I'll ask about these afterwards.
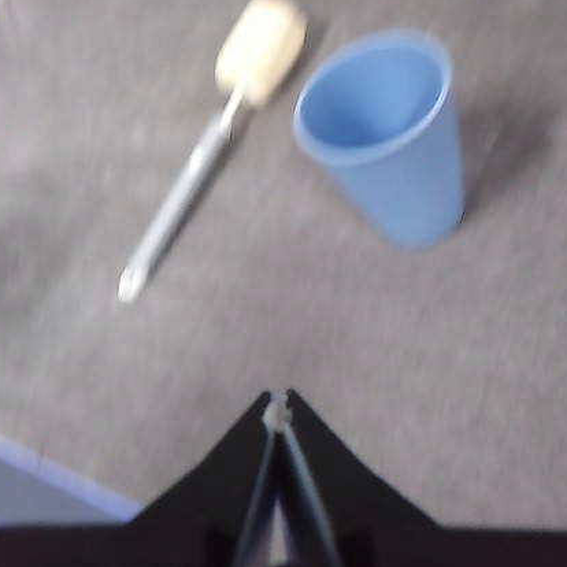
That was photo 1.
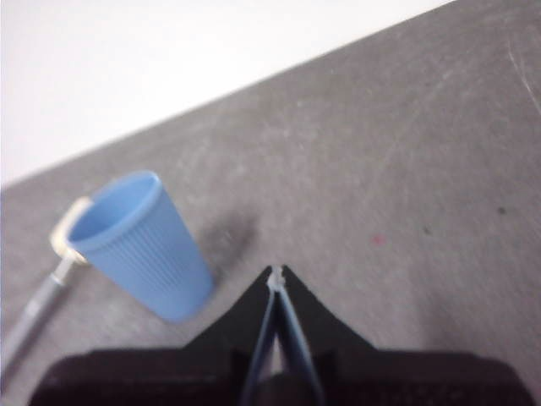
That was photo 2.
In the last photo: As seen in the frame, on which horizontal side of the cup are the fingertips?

Right

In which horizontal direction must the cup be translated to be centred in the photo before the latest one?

Left

